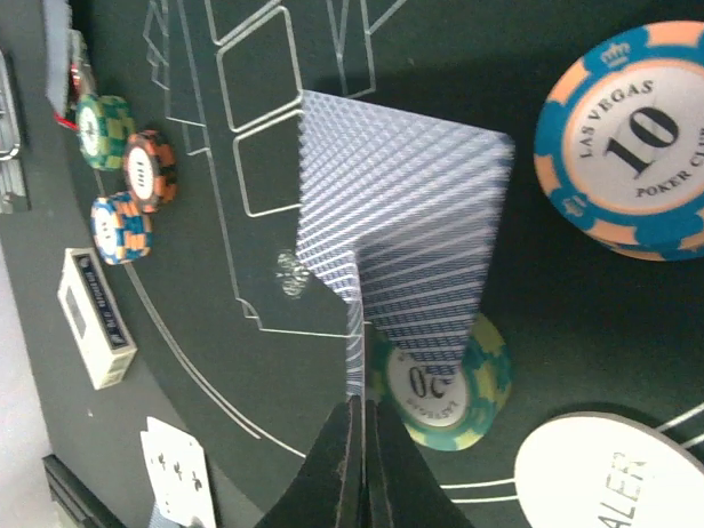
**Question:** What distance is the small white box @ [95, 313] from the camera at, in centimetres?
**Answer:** 31.2 cm

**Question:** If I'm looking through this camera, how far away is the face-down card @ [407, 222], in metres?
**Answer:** 0.118 m

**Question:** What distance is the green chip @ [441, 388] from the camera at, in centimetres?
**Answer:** 12.0 cm

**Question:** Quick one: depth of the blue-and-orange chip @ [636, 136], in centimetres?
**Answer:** 8.4 cm

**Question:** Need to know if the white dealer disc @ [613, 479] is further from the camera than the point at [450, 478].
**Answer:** nope

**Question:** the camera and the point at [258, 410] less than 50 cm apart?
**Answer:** yep

